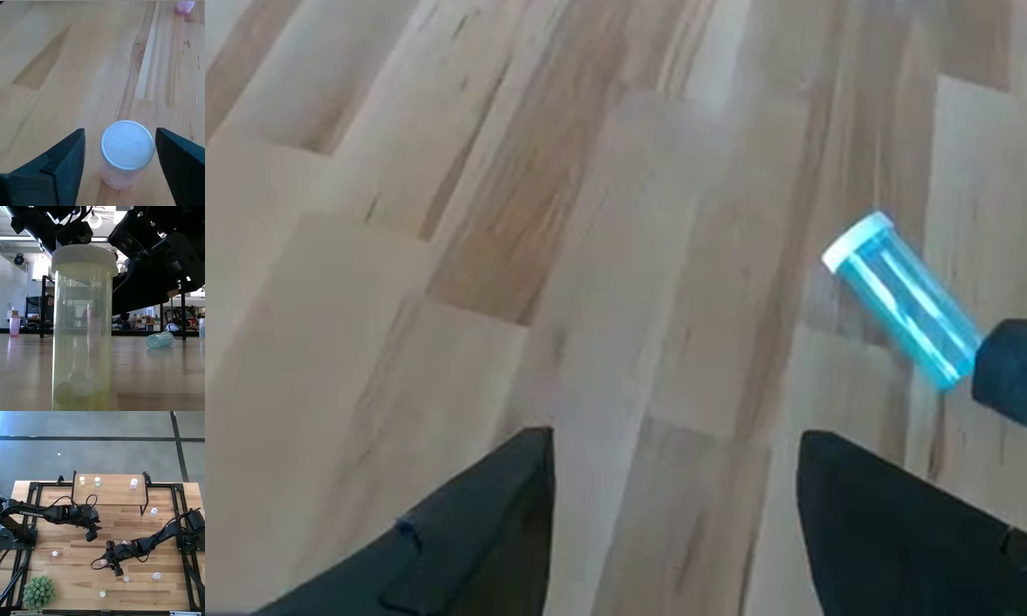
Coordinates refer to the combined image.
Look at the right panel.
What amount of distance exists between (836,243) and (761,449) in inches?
3.07

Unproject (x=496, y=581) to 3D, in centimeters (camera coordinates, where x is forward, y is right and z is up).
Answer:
(6.9, -1.1, -2.5)

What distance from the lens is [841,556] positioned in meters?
0.090

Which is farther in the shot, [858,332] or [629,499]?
[858,332]

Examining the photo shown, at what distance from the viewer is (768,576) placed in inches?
9.08

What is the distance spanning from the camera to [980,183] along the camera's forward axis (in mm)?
313

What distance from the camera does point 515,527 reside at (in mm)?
76

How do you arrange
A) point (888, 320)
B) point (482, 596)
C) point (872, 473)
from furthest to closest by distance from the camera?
point (888, 320), point (872, 473), point (482, 596)

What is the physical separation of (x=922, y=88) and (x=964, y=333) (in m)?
0.130

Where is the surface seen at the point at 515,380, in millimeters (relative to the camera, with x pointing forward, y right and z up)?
(251, -33, -24)

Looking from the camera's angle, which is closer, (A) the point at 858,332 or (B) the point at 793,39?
(A) the point at 858,332

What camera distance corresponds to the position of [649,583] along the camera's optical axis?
0.742 feet

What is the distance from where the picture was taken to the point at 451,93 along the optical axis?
304 millimetres

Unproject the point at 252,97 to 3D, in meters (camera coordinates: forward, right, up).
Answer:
(0.292, -0.137, 0.080)

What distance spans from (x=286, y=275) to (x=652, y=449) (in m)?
0.136

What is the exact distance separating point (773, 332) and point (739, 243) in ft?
0.120

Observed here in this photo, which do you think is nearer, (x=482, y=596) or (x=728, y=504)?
(x=482, y=596)

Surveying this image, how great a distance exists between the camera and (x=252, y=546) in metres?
0.219

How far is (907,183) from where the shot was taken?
12.14 inches

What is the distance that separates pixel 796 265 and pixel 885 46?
12.9 centimetres

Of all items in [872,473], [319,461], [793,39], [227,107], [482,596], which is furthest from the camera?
[793,39]

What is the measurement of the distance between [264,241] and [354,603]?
23.3 centimetres

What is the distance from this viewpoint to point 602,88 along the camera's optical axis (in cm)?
31.3
